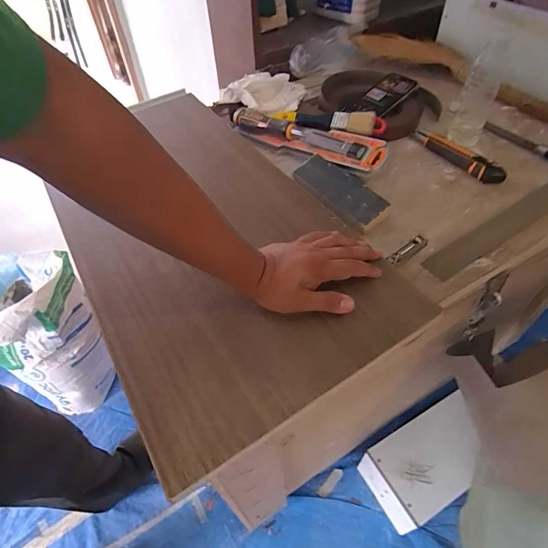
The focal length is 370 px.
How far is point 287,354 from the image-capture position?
1.333ft

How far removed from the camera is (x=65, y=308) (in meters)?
0.969

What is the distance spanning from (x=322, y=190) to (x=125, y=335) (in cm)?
36.4

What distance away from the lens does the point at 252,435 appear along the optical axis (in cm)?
35.6

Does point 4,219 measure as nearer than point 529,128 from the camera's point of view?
No

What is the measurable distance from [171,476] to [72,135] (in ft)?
0.983

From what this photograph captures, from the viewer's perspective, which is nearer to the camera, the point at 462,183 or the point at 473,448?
the point at 462,183

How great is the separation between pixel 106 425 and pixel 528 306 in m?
1.216

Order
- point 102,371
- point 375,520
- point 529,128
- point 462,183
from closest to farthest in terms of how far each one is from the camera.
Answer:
point 462,183 < point 529,128 < point 375,520 < point 102,371

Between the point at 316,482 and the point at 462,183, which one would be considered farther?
the point at 316,482

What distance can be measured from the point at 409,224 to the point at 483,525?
63.5 centimetres

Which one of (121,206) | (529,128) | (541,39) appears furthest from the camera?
(541,39)

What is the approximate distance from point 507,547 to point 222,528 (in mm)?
645

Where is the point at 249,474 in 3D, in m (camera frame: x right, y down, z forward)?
(-0.035, 0.284, 0.527)

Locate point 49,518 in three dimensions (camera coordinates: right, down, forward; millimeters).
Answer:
(-598, 650, 986)

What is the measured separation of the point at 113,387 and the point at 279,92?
3.304 feet

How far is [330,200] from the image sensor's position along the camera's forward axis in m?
0.578

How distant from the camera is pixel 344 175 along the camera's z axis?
61.2 cm

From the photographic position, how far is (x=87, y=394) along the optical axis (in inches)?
44.46

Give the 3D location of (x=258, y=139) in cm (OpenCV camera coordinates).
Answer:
(-2.9, -26.2, 72.6)

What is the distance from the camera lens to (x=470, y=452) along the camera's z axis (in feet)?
2.808

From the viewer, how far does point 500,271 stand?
1.685 feet

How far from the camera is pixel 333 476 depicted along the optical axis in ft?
3.371
